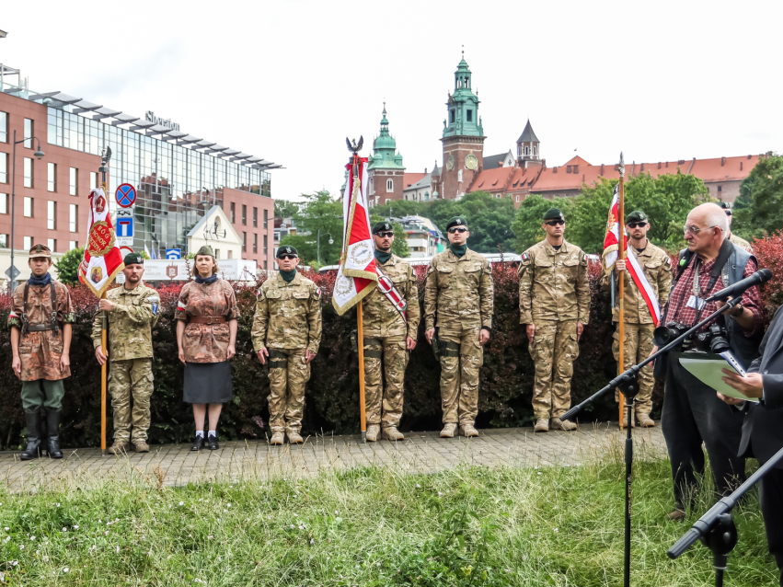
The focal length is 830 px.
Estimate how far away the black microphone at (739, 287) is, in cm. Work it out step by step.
Edge pixels: (708, 302), (770, 270)
True size across the line of sight ≈ 34.7 cm
Size in the image = √((770 - 708)² + (302 - 270)²) = 70 px
Depth = focal length × true size / size in the image = 830 × 34.7 / 70 = 411.4 cm
